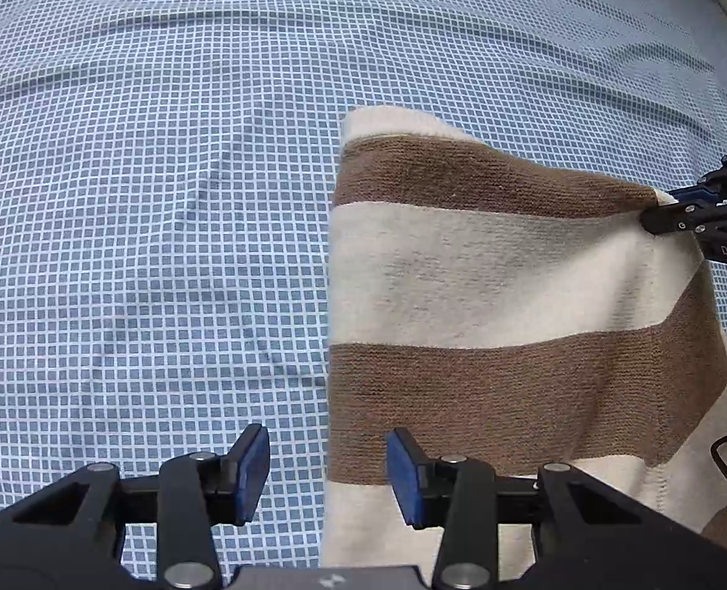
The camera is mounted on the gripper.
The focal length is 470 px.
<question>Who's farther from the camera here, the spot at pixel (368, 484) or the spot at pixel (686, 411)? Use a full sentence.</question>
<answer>Seen from the camera, of the spot at pixel (368, 484) and the spot at pixel (686, 411) the further one is the spot at pixel (686, 411).</answer>
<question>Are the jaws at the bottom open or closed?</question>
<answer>They are open.</answer>
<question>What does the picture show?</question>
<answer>A brown and cream striped knitted item lies on a blue and white checked cloth, with black gripper jaws at the bottom and another gripper holding the knit at the right.</answer>
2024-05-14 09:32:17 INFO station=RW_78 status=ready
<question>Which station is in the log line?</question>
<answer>The station is RW_78.</answer>
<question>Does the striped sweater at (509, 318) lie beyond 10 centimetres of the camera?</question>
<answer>yes</answer>
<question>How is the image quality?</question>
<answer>Evenly lit and fairly sharp.</answer>
